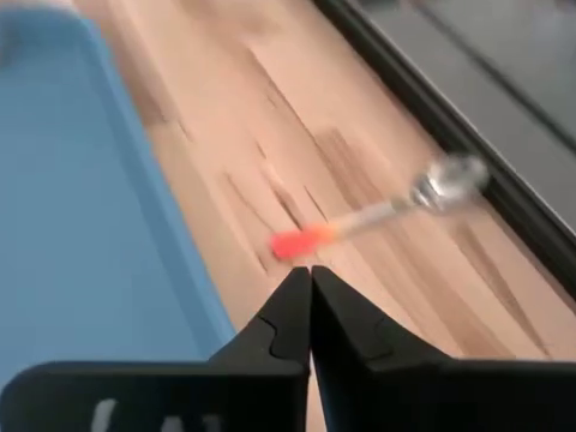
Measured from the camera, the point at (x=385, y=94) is 35.5 cm away.
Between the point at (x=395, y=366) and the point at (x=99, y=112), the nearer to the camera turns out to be the point at (x=395, y=366).
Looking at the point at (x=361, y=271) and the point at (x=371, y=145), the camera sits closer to the point at (x=361, y=271).
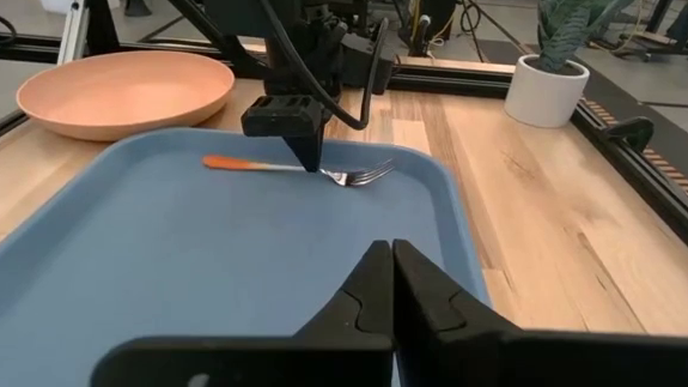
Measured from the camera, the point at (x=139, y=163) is 40.5 cm away.
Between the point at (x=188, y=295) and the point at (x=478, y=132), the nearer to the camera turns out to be the point at (x=188, y=295).
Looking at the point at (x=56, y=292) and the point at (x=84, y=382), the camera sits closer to the point at (x=84, y=382).
